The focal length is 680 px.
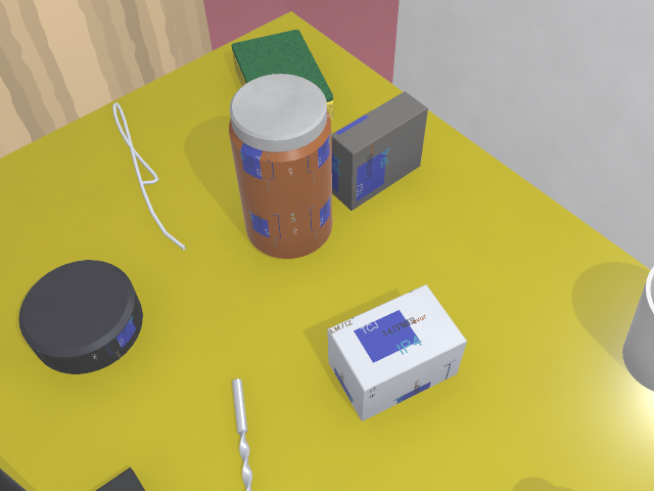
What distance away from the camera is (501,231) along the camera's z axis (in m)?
0.587

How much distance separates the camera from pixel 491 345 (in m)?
0.522

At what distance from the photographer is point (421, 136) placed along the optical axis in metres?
0.600

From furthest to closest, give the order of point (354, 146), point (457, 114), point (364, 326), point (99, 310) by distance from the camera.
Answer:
point (457, 114) → point (354, 146) → point (99, 310) → point (364, 326)

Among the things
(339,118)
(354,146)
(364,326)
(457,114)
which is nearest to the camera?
(364,326)

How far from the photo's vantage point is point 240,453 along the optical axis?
47.1 cm

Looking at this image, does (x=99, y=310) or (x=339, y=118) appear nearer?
(x=99, y=310)

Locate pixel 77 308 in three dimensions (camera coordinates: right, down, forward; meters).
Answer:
(-0.185, 0.046, 0.506)

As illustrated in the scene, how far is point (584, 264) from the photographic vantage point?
0.566m

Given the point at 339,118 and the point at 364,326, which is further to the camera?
the point at 339,118

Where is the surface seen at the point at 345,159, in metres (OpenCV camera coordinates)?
(0.015, -0.071, 0.559)

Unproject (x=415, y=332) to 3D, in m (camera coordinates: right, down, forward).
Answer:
(0.061, 0.060, 0.471)

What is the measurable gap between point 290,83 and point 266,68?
19.0 cm

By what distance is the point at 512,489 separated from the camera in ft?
1.501

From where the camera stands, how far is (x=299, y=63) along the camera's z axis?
67.4 cm

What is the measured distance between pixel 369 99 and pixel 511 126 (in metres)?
0.272

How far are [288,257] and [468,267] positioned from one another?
14.9 centimetres

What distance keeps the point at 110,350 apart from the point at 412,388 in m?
0.220

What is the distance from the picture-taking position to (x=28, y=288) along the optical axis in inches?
22.00

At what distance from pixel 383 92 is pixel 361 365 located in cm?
33.8

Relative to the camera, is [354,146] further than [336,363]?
Yes

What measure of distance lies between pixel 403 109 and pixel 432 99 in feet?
1.385

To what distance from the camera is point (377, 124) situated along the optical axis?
1.854 ft
